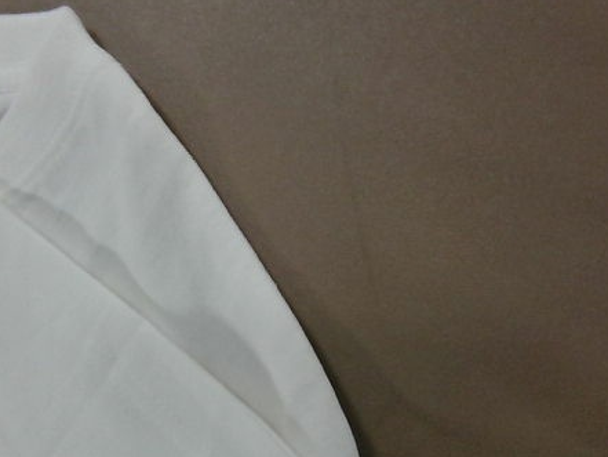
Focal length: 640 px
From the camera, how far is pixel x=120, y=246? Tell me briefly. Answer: The z-distance from the camera to pixel x=120, y=246 is 19.6 cm.
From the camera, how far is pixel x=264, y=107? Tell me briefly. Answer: The z-distance from the camera to pixel x=264, y=107 is 18.8 cm.
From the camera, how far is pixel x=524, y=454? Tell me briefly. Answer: The z-distance from the camera to pixel x=524, y=454 is 15.4 cm.
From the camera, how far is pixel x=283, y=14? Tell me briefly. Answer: The z-distance from the camera to pixel x=283, y=14 is 18.9 cm.
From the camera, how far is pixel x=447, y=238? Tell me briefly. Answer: The z-distance from the camera to pixel x=447, y=238 is 16.6 cm.
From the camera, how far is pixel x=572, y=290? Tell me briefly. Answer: The z-distance from the camera to pixel x=572, y=290 is 15.5 cm.
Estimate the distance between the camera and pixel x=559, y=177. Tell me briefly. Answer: The depth at pixel x=559, y=177 is 15.9 cm.
